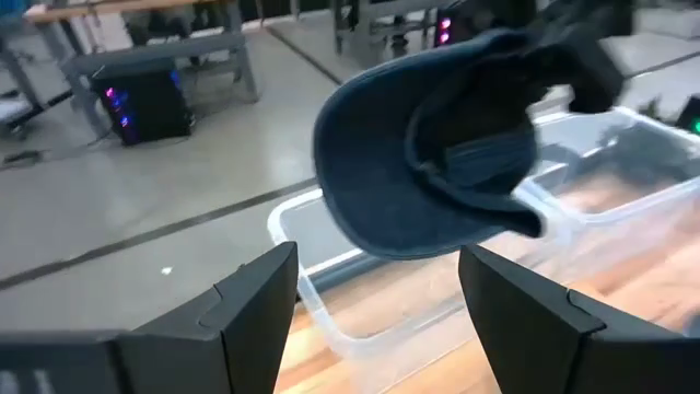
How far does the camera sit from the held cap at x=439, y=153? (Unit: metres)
0.283 metres.
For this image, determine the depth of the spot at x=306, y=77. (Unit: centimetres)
341.7 centimetres.
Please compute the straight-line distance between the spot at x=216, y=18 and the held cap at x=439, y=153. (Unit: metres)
3.069 metres.
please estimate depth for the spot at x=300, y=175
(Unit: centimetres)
215.4 centimetres.
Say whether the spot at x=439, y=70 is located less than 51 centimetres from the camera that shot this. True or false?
True.
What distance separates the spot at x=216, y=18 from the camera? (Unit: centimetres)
276.4 centimetres.
